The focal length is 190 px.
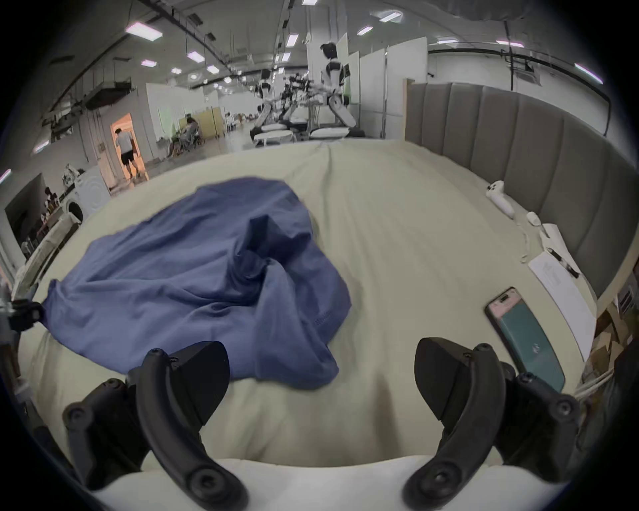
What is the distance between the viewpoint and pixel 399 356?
129mm

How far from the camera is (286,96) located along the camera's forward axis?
2747mm

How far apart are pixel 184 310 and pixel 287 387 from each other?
0.131 metres

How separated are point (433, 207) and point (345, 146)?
526 mm

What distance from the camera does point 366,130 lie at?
3274 mm

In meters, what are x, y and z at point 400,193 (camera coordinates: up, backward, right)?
(0.120, -0.334, 0.157)

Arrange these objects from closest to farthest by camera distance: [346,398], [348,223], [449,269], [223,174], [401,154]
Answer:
1. [346,398]
2. [449,269]
3. [348,223]
4. [223,174]
5. [401,154]

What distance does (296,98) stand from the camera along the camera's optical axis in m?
3.453

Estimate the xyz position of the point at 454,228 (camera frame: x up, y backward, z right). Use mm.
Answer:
(43, -249, 213)

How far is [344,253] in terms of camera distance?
0.218 m

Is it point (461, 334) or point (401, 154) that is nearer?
point (461, 334)

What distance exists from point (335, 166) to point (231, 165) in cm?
37.4

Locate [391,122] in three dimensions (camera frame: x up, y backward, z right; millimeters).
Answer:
(2130, -2408, 1159)

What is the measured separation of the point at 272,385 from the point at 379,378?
0.264 ft

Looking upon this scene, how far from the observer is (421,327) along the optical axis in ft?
0.477

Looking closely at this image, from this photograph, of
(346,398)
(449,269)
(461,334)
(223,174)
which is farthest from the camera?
(223,174)

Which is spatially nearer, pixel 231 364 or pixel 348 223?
pixel 231 364

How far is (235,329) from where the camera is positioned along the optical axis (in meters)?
0.162

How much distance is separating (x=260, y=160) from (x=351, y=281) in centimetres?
56.2

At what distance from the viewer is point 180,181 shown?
1.707 feet

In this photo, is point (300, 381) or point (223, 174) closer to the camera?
point (300, 381)

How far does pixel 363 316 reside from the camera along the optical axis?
0.158 metres
